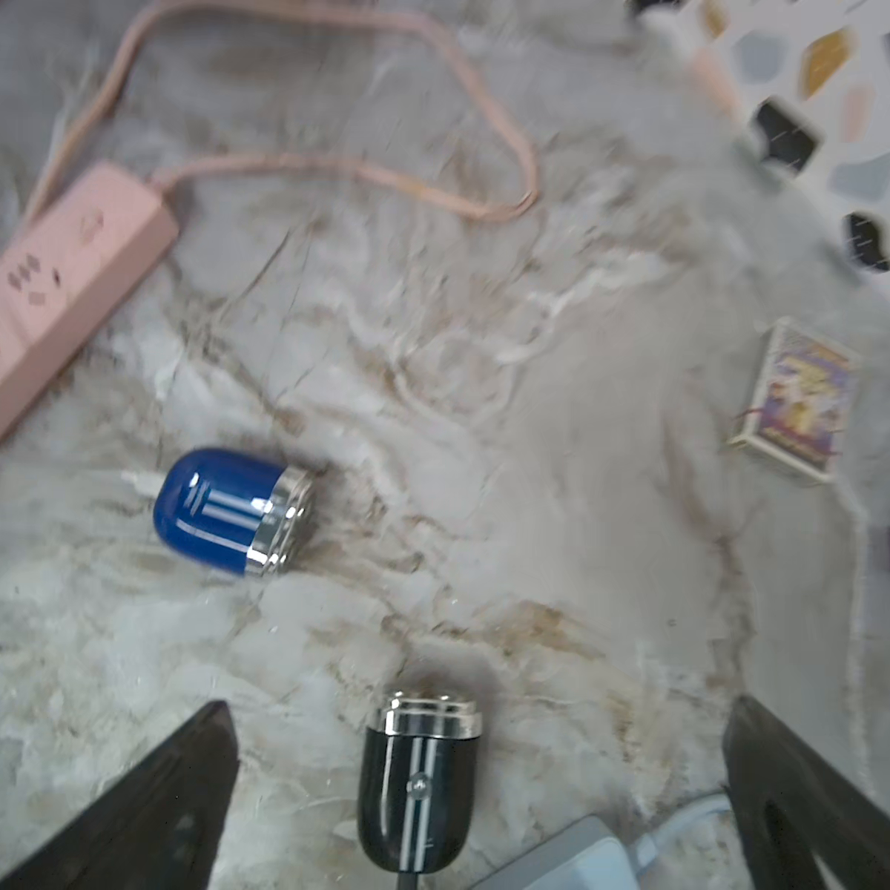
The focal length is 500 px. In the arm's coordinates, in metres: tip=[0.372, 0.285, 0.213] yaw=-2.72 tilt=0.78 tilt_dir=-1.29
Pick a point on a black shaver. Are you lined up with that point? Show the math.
Black shaver: pixel (426, 727)
Going straight down, the gripper lands at: (435, 650)
Gap right in the image ≈ -0.005 m
Gap up in the image ≈ -0.030 m
Image right, in the arm's axes = (cos(yaw), sin(yaw)) = (cos(-2.72), sin(-2.72)) = (-0.912, -0.409)
Image up, in the arm's axes = (-sin(yaw), cos(yaw)) = (0.409, -0.912)
Move = gap right × image right + gap up × image up = -0.005 × (-0.912, -0.409) + (-0.030) × (0.409, -0.912) = (-0.008, 0.029) m
Goal = tip + move = (0.372, 0.285) + (-0.008, 0.029) = (0.364, 0.314) m
Distance to move = √((-0.008)² + 0.029²) = 0.030 m
Lined up (within 0.02 m)? 0.030 ≥ 0.02, so no
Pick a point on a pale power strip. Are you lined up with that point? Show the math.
Pale power strip: pixel (30, 328)
Going straight down, the gripper lands at: (435, 650)
Gap right in the image ≈ -0.213 m
Gap up in the image ≈ 0.144 m
Image right, in the arm's axes = (cos(yaw), sin(yaw)) = (cos(-2.72), sin(-2.72)) = (-0.912, -0.409)
Image up, in the arm's axes = (-sin(yaw), cos(yaw)) = (0.409, -0.912)
Move = gap right × image right + gap up × image up = -0.213 × (-0.912, -0.409) + 0.144 × (0.409, -0.912) = (0.253, -0.044) m
Goal = tip + move = (0.372, 0.285) + (0.253, -0.044) = (0.625, 0.241) m
Distance to move = √(0.253² + (-0.044)²) = 0.257 m
Lined up (within 0.02 m)? 0.257 ≥ 0.02, so no
